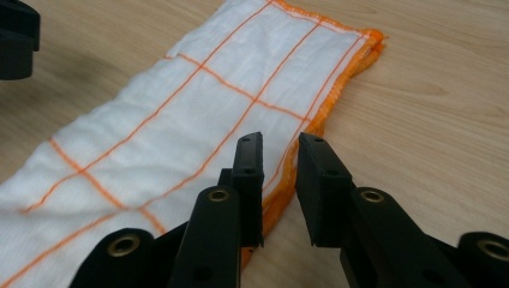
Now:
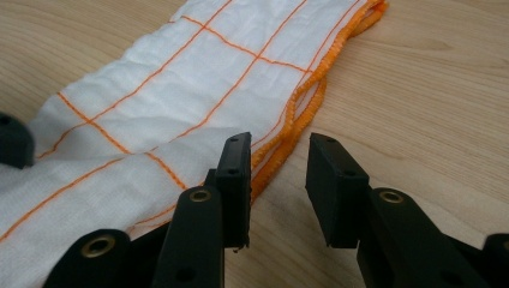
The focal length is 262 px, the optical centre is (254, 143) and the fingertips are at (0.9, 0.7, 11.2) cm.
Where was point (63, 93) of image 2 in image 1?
[54, 138]
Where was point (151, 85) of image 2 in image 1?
[146, 130]
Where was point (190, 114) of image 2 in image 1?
[186, 163]
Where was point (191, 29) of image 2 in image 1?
[188, 69]
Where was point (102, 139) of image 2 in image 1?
[94, 192]
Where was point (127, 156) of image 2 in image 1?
[120, 211]
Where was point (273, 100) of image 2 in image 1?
[270, 149]
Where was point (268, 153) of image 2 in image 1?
[268, 205]
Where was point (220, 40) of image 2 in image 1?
[217, 81]
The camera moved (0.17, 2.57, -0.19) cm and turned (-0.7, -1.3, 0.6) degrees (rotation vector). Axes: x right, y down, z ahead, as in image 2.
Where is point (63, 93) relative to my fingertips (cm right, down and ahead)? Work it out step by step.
In image 1: (54, 138)
Lens distortion: small
Without the rotation = (54, 138) rotated by (0.7, 1.3, -0.6) degrees = (63, 137)
Disparity in y = 137 - 93 = 44 px
Pixels from centre = 137 - 143 = -6 px
Depth = (focal length · move down - pixels from centre · move ahead) / disparity = (262 · 2.57 - (-6) · (-0.19)) / 44 = (673.34 - 1.14) / 44 = 672.2 / 44 = 15.3 cm
Right of the camera ≈ -11.3 cm
Down from the camera ≈ -3.0 cm
From the fingertips = (right, down, depth) - fingertips = (-11.3, -3.0, 15.3) - (0.9, 0.7, 11.2) = (-12.2, -3.7, 4.1) cm
Between the fingers? no
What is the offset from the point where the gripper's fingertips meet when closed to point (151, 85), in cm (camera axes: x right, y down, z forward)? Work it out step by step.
In image 1: (146, 130)
Lens distortion: small
Without the rotation = (146, 130) rotated by (0.7, 1.3, -0.6) degrees = (153, 128)
Disparity in y = 128 - 85 = 43 px
Pixels from centre = 128 - 143 = -15 px
Depth = (focal length · move down - pixels from centre · move ahead) / disparity = (262 · 2.57 - (-15) · (-0.19)) / 43 = (673.34 - 2.85) / 43 = 670.49 / 43 = 15.6 cm
Right of the camera = (x - centre x) · depth / focal length = (151 - 254) · 15.6 / 262 = -6.1 cm
Down from the camera = (y - centre y) · depth / focal length = (85 - 143) · 15.6 / 262 = -3.5 cm
From the fingertips = (right, down, depth) - fingertips = (-6.1, -3.5, 15.6) - (0.9, 0.7, 11.2) = (-7.0, -4.2, 4.4) cm
Between the fingers? no
